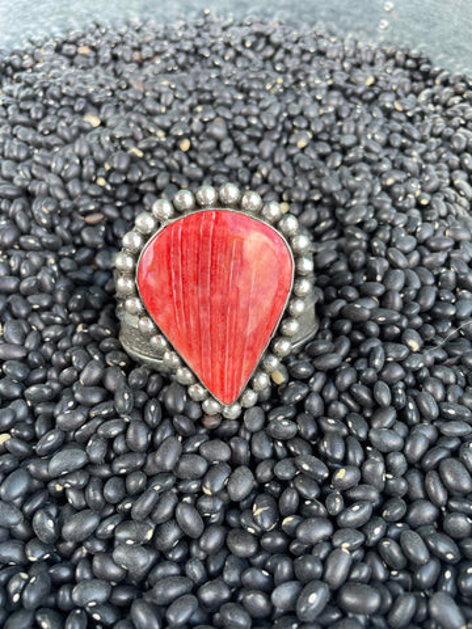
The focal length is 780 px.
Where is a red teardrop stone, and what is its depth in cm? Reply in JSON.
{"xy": [216, 292], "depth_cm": 21.0}
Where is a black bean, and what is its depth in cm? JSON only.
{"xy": [358, 599], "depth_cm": 18.5}
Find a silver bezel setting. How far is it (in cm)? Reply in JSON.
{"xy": [148, 330], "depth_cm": 21.5}
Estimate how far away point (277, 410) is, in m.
0.22
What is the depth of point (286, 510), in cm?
20.3
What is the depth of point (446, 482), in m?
0.20
